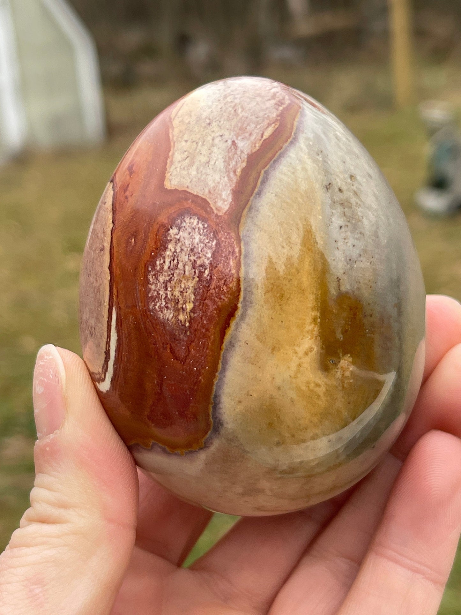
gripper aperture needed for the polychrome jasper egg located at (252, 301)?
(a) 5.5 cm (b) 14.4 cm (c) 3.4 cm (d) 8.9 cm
(a) 5.5 cm
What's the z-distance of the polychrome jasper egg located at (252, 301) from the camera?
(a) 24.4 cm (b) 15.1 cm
(b) 15.1 cm
